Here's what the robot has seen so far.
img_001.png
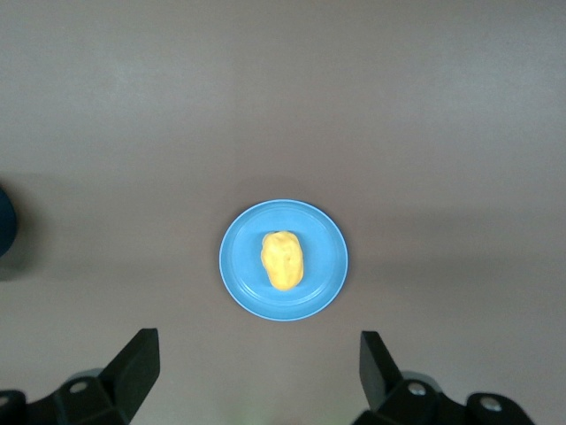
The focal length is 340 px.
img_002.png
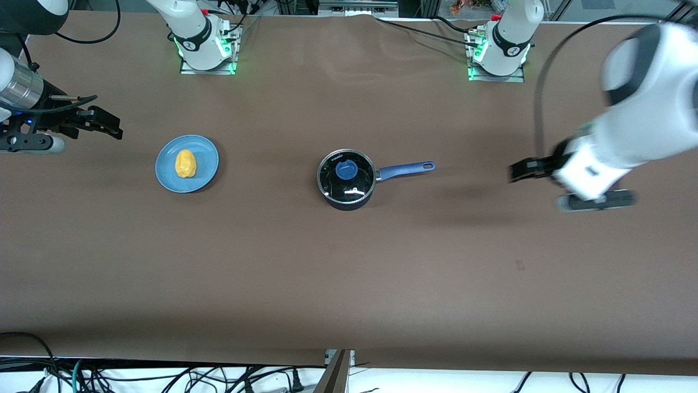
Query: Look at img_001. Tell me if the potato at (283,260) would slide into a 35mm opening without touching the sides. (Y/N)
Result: N
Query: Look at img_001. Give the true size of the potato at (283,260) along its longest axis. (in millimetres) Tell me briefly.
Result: Somewhere around 86mm.
